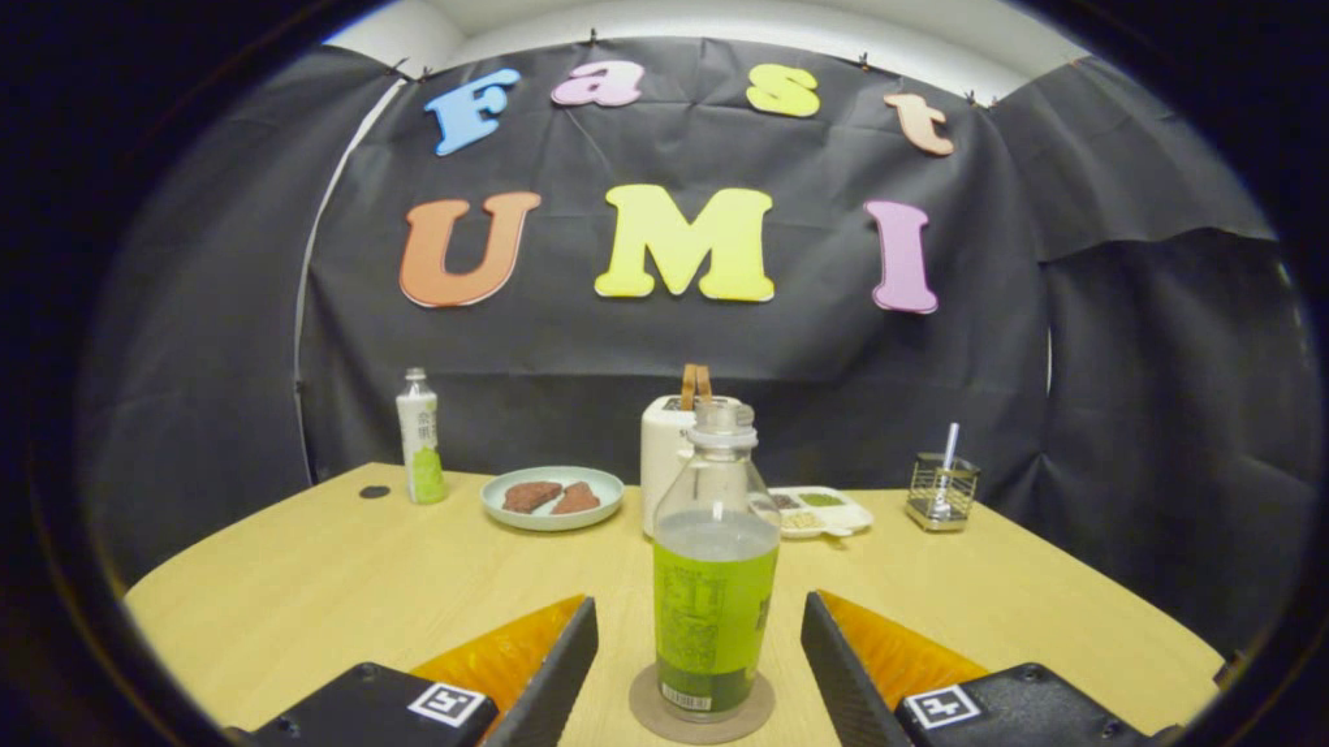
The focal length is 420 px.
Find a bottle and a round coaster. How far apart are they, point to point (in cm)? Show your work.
Bottle: pixel (716, 512), depth ≈ 16.6 cm
Round coaster: pixel (699, 733), depth ≈ 17.2 cm
Difference in the image plane ≈ 15.1 cm
Depth difference = 17.2 − 16.6 = 0.6 cm
Straight-line distance = √(difference in the image plane² + depth difference²) = √(15.1² + 0.6²) = 15.1 cm
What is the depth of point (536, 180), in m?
0.62
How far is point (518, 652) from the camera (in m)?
0.10
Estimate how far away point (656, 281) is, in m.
0.70
